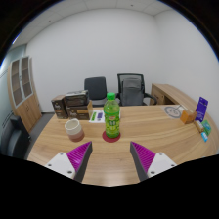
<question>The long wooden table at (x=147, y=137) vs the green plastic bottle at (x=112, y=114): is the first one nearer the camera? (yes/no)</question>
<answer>No</answer>
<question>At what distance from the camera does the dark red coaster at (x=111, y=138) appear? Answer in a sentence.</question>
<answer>The picture puts the dark red coaster at (x=111, y=138) at a depth of 38 cm.</answer>
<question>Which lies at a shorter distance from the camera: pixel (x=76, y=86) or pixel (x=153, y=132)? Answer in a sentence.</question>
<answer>Measured from the camera, the closer of pixel (x=76, y=86) and pixel (x=153, y=132) is pixel (x=153, y=132).</answer>
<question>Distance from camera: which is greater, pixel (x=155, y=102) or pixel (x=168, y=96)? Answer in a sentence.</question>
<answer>Of pixel (x=155, y=102) and pixel (x=168, y=96), the more remote from the camera is pixel (x=155, y=102).</answer>
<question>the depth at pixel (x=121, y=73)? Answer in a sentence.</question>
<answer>Pixel (x=121, y=73) appears at a camera distance of 122 cm.</answer>
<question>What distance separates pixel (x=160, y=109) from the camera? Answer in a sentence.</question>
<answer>Looking through the camera, pixel (x=160, y=109) is about 57 cm away.</answer>
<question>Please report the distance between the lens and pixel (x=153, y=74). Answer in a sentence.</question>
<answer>In this image, the depth of pixel (x=153, y=74) is roughly 146 cm.</answer>
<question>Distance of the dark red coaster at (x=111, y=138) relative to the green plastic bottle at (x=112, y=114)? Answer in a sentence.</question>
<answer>The green plastic bottle at (x=112, y=114) and the dark red coaster at (x=111, y=138) are 13 cm apart.</answer>
